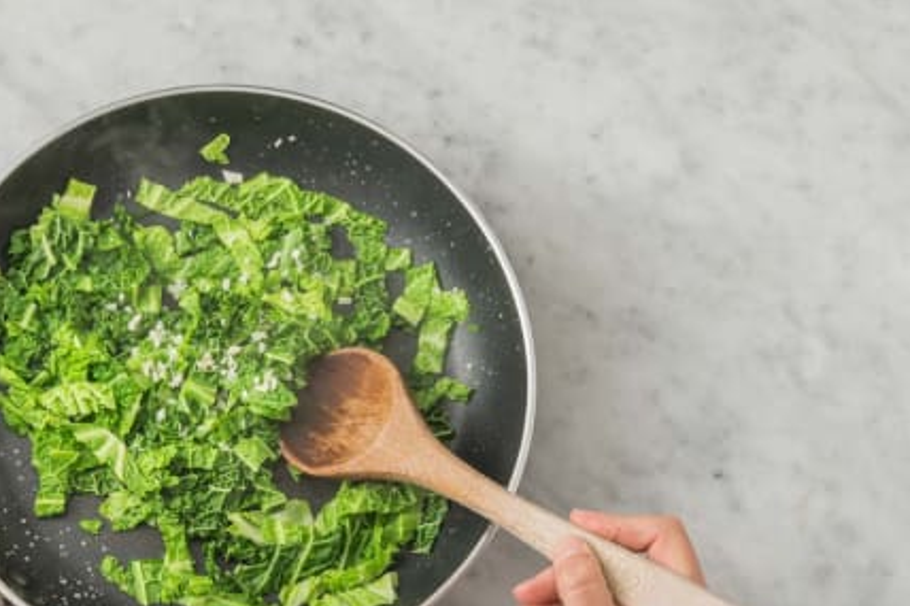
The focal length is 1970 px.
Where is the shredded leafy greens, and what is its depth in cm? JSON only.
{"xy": [211, 383], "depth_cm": 90.1}
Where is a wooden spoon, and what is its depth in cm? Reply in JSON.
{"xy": [409, 453], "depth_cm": 87.0}
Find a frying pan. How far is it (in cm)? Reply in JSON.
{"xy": [62, 547], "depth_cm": 92.2}
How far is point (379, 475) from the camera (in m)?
0.88
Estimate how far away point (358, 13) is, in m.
0.96
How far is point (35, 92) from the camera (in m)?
0.95
